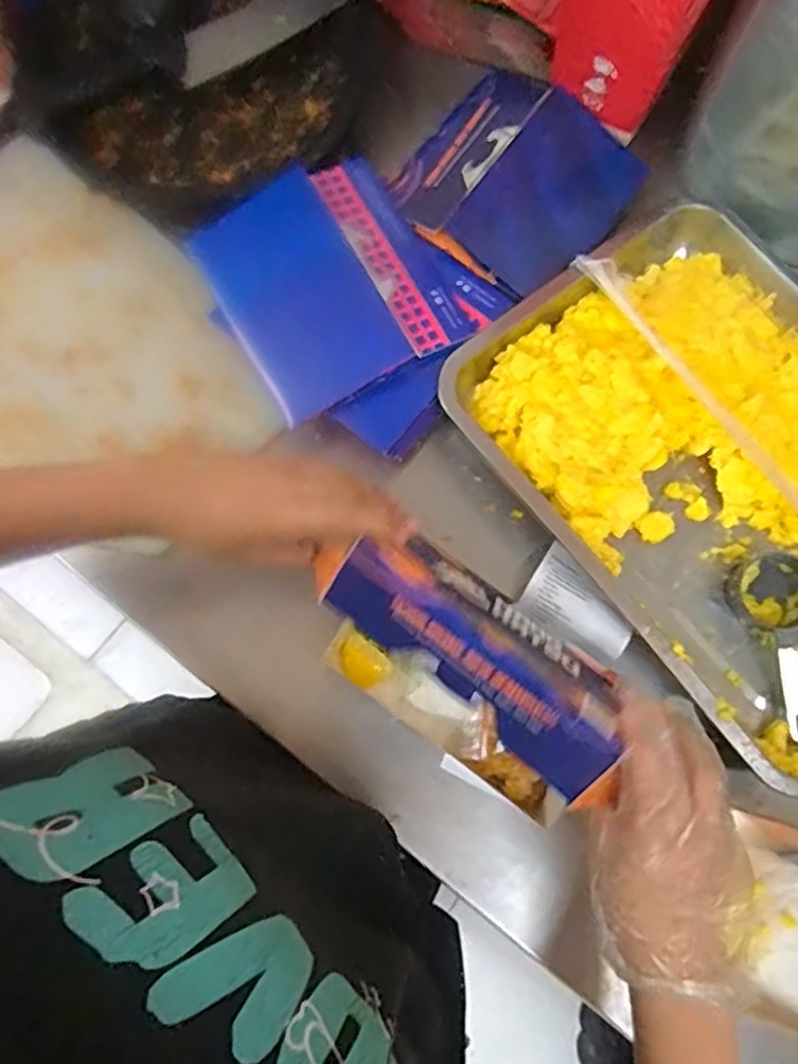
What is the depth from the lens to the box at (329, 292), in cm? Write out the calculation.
Opposite edges: (279, 176), (392, 372)
Actual span parallel to the image plane ≈ 17.7 cm
Apparent span = √((392 − 279)² + (372 − 176)²) = 226 px
Focal length ≈ 700 px
Depth = focal length × actual span / apparent span = 700 × 17.7 / 226 = 54.8 cm
